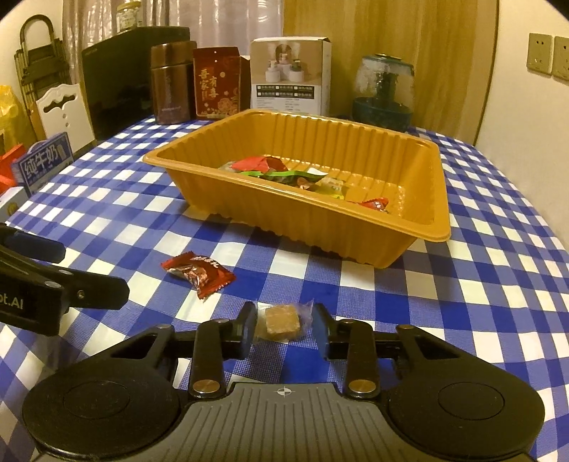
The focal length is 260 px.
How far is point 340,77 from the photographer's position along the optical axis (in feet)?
1.667

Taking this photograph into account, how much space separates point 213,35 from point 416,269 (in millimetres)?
1578

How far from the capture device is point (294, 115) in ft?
1.121

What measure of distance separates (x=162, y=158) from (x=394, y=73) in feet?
1.394

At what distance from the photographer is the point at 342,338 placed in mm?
92

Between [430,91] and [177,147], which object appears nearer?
[177,147]

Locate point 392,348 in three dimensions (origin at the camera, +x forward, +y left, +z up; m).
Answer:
(0.080, -0.037, -0.035)

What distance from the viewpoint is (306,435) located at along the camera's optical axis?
0.043 metres

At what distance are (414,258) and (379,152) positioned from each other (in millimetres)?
159

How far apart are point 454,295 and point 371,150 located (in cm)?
21.1

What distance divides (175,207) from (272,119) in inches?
7.59

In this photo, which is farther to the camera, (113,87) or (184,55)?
(113,87)

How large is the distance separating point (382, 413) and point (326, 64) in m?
0.531

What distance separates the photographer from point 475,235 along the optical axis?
0.251 metres

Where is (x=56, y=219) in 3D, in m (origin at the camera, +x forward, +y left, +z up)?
(0.254, 0.301, 0.035)

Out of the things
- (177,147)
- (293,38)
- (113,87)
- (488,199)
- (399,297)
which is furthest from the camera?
(113,87)

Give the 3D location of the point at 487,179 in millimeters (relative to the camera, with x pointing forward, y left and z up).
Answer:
(375, -376, 124)

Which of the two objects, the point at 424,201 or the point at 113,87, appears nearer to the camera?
the point at 424,201

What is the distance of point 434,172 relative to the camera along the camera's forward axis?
0.214m

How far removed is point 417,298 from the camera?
187 mm

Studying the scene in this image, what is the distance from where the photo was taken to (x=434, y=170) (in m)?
0.217

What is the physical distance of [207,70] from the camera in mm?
454

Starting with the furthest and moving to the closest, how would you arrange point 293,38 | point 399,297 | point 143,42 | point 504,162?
point 143,42, point 504,162, point 293,38, point 399,297
